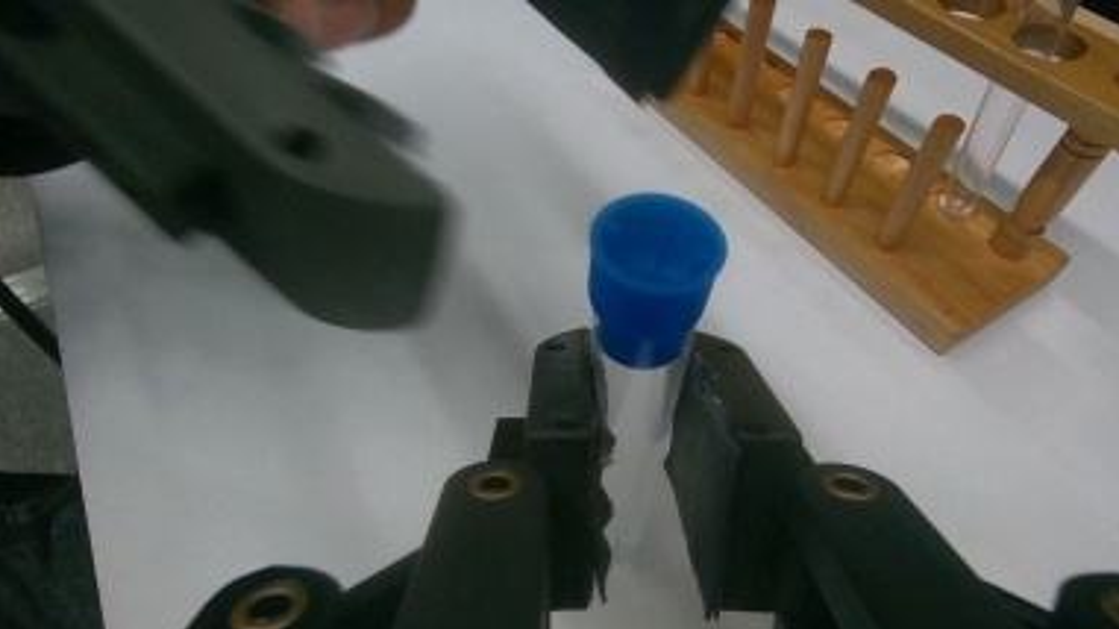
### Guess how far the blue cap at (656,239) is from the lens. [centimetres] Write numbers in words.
Seven centimetres.

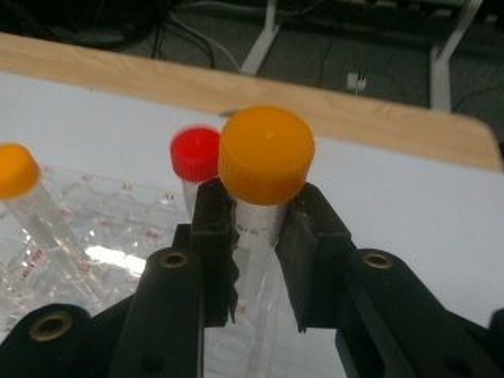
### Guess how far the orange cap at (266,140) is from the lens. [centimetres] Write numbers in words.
Six centimetres.

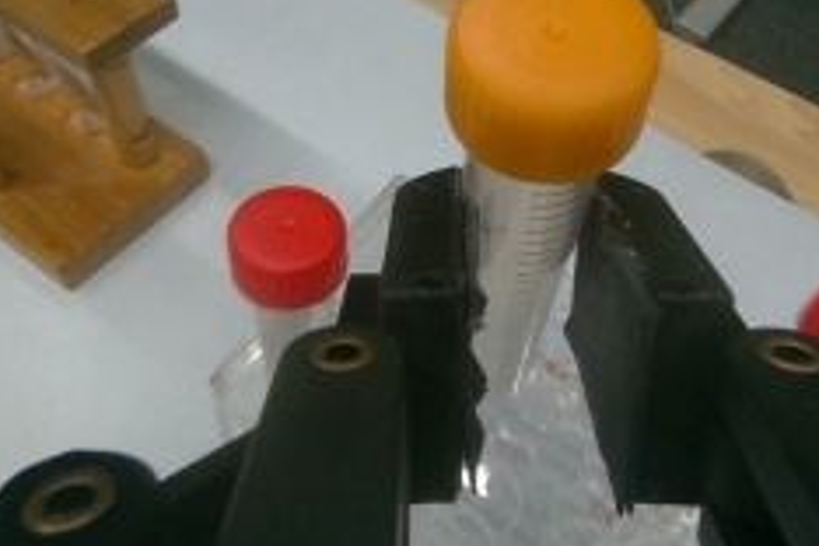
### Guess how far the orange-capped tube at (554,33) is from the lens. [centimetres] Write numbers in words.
Seven centimetres.

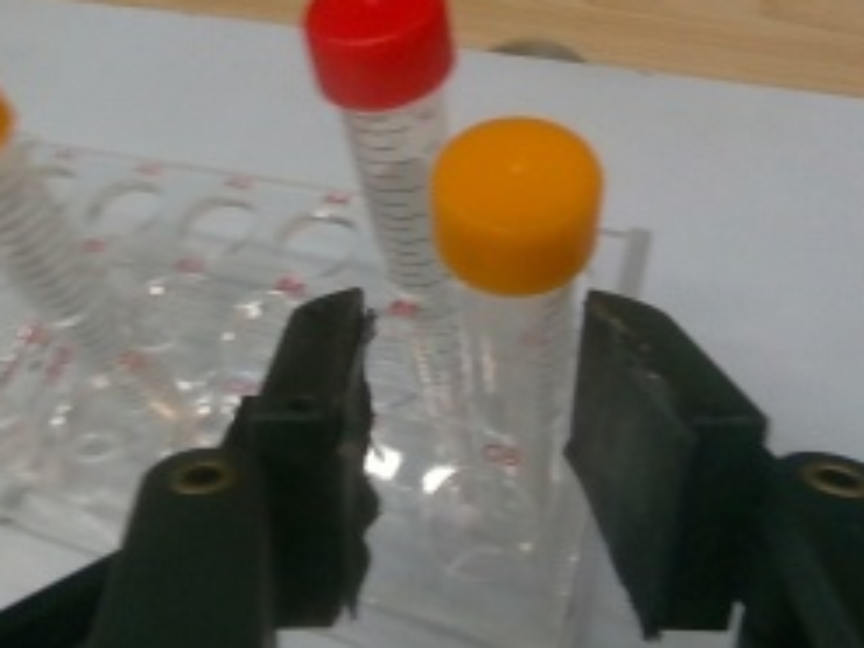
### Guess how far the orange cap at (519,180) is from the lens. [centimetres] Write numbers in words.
Nine centimetres.

